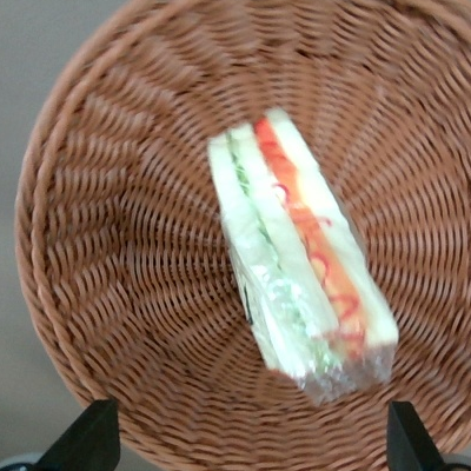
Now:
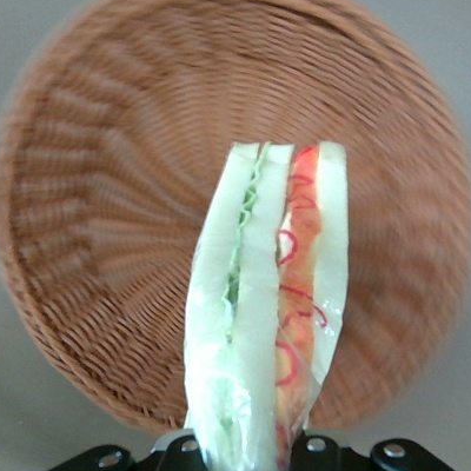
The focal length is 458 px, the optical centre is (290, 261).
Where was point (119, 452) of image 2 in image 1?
on the gripper
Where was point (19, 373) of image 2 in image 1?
[39, 434]
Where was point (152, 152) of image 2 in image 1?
[196, 166]
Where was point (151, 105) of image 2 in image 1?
[194, 112]
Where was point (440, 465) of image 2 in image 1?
on the gripper
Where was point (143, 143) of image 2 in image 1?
[184, 156]
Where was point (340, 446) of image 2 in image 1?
on the gripper
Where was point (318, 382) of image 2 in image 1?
moved
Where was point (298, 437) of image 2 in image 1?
on the gripper
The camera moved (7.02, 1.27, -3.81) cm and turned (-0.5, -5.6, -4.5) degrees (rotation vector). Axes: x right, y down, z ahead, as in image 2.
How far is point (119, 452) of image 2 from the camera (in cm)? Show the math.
Match in image 1: it moves with the camera, so can't triangulate
Depth ≈ 11.3 cm
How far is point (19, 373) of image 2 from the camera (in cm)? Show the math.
Match in image 1: (39, 434)
Lens distortion: small
Without the rotation = (39, 434) rotated by (0.5, 5.6, 4.5) degrees = (83, 404)
Parallax in x = 83 - 19 = 64 px
Pixels from centre = 83 - 290 = -207 px
Depth = (focal length * move right - pixels from centre * move ahead) / parallax = (458 * 7.02 - (-207) * (-3.81)) / 64 = (3215.16 - 788.67) / 64 = 2426.49 / 64 = 37.9 cm
